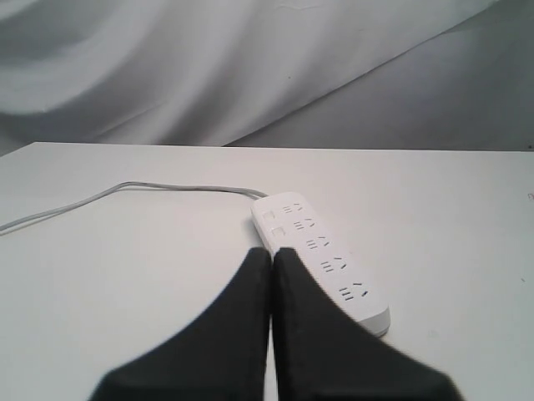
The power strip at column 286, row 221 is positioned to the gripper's right.
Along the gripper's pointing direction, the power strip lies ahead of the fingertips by 33.8 centimeters.
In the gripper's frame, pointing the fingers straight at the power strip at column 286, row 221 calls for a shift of 2.6 centimeters to the right and 13.8 centimeters down.
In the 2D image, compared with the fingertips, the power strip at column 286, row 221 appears higher.
